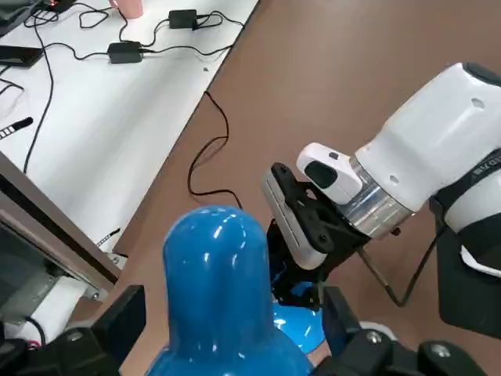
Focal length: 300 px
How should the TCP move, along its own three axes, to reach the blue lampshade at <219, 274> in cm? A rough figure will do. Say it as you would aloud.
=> Left one centimetre; up two centimetres; back two centimetres.
